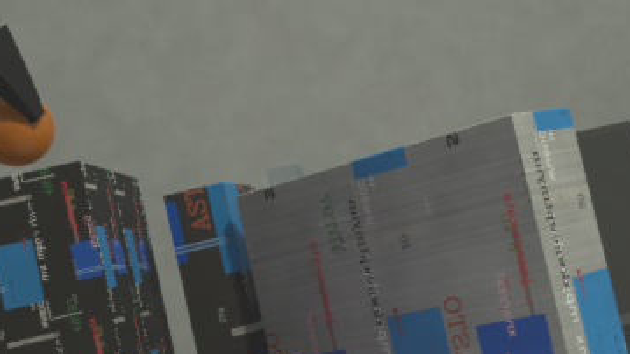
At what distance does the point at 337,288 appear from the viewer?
74.4 cm

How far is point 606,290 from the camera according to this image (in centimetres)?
67.7

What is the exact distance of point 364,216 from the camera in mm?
725

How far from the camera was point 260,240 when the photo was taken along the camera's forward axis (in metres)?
0.784

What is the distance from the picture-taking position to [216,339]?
0.806m
